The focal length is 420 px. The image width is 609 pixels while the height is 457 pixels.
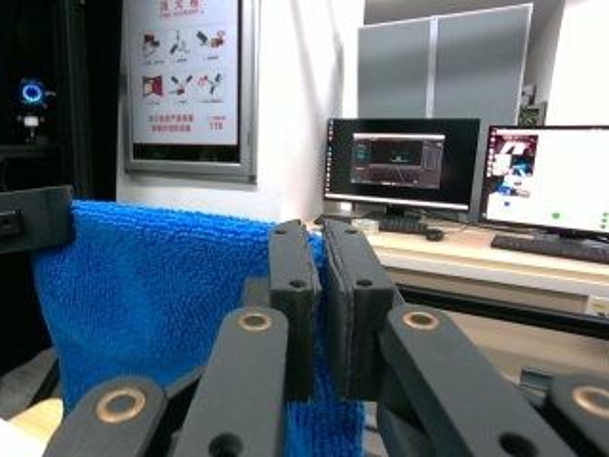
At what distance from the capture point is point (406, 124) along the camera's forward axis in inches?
67.43

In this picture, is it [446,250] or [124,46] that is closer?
[446,250]

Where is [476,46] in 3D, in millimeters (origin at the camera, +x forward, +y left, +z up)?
(1731, -698, 742)

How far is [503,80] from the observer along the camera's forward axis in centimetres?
171.5

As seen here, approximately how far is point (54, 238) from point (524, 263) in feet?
4.42

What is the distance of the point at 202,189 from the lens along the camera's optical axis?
162.7 cm

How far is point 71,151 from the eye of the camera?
1.44 metres

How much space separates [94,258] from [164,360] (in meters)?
0.05

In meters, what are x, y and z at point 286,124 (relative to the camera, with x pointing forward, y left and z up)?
(1.488, 0.068, 0.373)

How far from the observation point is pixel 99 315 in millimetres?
170

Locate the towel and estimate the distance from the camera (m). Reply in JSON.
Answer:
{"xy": [158, 294], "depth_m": 0.154}

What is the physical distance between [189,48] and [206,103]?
0.21 meters

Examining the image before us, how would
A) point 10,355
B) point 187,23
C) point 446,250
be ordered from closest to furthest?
point 446,250
point 187,23
point 10,355

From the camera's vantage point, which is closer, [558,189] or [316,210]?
[558,189]

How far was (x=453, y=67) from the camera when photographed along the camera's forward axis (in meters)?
1.78

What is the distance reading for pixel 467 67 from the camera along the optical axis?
5.772 ft

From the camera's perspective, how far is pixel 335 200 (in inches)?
75.02
